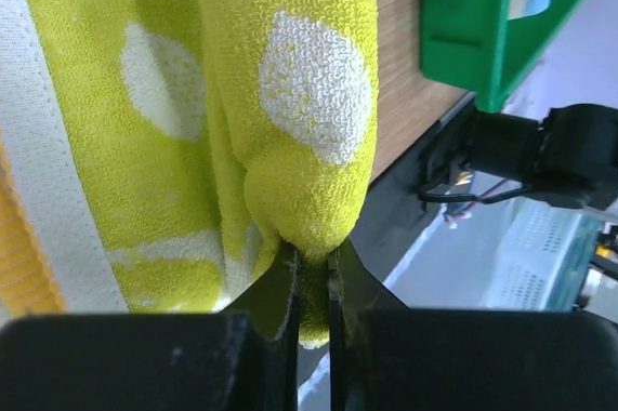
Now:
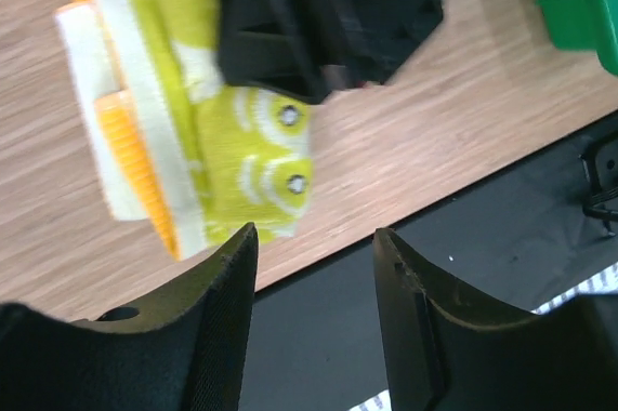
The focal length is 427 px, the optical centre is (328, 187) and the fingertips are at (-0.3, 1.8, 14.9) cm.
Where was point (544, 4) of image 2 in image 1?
[427, 42]
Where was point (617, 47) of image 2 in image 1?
[492, 91]
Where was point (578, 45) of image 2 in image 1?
[448, 80]
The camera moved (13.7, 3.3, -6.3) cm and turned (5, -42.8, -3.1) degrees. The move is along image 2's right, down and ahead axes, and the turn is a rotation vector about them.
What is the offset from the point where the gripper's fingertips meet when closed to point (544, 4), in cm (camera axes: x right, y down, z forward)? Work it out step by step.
Same point in image 1: (427, 42)
Lens distortion: small
With the camera's turn undone = (427, 42) rotated by (-5, 42.8, 3.1) degrees = (957, 18)
Parallax in x = 957 - 544 = 413 px
Pixels from centre = 957 - 328 = 629 px
Depth = (focal length · move right - pixels from centre · move ahead) / parallax = (427 · 13.7 - 629 · (-6.3)) / 413 = (5849.9 - (-3962.7)) / 413 = 9812.6 / 413 = 23.8 cm
Right of the camera ≈ 12.2 cm
Down from the camera ≈ -10.3 cm
From the fingertips = (right, down, depth) - fingertips = (12.2, -10.3, 23.8) - (-0.3, 1.8, 14.9) = (12.5, -12.1, 8.9) cm
Would closing now pinch that exact spot? no
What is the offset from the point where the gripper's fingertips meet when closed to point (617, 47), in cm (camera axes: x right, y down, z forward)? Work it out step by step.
Same point in image 1: (492, 91)
Lens distortion: small
With the camera's turn undone = (492, 91) rotated by (-5, 42.8, 3.1) degrees = (1191, 82)
Parallax in x = 1191 - 617 = 574 px
Pixels from centre = 1191 - 328 = 863 px
Depth = (focal length · move right - pixels from centre · move ahead) / parallax = (427 · 13.7 - 863 · (-6.3)) / 574 = (5849.9 - (-5436.9)) / 574 = 11286.8 / 574 = 19.7 cm
Right of the camera ≈ 13.5 cm
Down from the camera ≈ -6.6 cm
From the fingertips = (right, down, depth) - fingertips = (13.5, -6.6, 19.7) - (-0.3, 1.8, 14.9) = (13.8, -8.4, 4.8) cm
Would closing now pinch that exact spot? no
